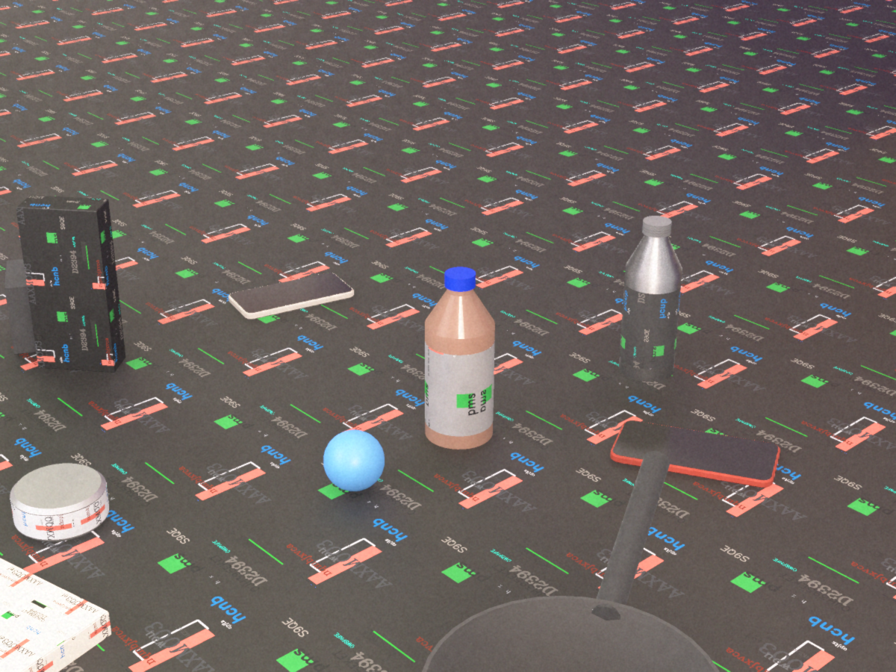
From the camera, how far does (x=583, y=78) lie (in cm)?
259.9

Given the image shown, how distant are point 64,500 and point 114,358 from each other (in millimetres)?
316

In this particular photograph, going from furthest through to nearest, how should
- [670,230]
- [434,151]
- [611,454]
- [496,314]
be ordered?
[434,151]
[496,314]
[670,230]
[611,454]

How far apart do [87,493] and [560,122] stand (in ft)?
4.287

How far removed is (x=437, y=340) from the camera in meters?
1.363

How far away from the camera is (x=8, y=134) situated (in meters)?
2.293

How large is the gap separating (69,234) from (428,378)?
41.7 cm

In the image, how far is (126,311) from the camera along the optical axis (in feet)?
5.553

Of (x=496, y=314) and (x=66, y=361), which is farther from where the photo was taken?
(x=496, y=314)

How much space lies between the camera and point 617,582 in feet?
3.325

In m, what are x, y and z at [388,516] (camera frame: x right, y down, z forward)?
(-0.055, 0.166, 1.300)

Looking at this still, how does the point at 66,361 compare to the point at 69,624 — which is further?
the point at 66,361

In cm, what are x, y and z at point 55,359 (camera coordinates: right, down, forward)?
(-43.3, 2.6, 155.3)

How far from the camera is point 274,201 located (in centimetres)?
202.4

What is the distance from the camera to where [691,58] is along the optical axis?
272.7 centimetres

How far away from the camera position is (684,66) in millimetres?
2674

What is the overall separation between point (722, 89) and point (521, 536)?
147.9 cm
